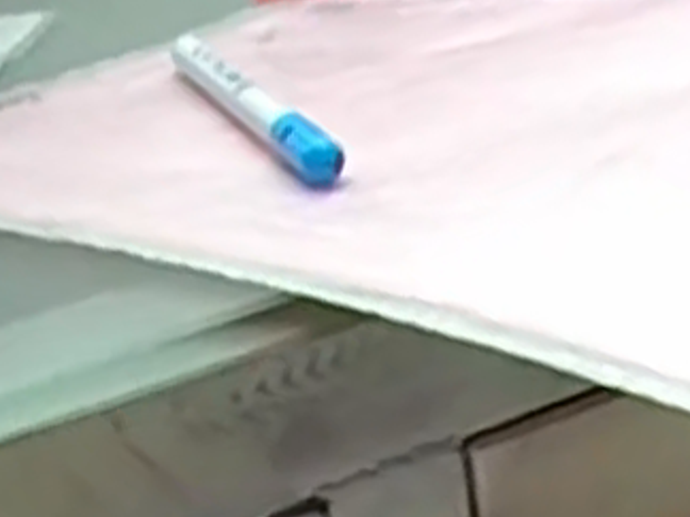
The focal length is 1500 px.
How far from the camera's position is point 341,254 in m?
0.26

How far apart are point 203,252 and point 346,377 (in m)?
0.04

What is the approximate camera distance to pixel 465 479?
0.920 feet

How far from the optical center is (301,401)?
263mm

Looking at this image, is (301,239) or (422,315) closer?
(422,315)

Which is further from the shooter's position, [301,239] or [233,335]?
[301,239]

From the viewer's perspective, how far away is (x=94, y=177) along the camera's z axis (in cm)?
32.3

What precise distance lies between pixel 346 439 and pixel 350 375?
0.045 ft

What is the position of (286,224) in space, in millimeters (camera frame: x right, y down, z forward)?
(-11, -6, 281)

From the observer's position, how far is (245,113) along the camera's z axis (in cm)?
34.2

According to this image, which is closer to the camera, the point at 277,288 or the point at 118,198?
the point at 277,288

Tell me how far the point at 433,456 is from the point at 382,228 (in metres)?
0.04

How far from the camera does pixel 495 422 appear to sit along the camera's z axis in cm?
27.9

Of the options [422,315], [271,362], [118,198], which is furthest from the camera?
[118,198]

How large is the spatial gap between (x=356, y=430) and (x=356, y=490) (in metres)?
0.01

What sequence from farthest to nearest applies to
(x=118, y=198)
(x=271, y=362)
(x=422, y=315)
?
1. (x=118, y=198)
2. (x=271, y=362)
3. (x=422, y=315)

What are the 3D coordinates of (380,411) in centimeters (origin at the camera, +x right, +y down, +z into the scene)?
(0.6, 2.7, 26.7)

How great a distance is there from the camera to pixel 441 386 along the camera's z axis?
0.27 m

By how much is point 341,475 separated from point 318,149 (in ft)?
0.22

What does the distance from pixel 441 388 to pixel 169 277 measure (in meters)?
0.05

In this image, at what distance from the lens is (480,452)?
282 millimetres

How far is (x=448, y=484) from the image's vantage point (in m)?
0.28

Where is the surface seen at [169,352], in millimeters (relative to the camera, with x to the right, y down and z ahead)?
(-28, 15, 241)
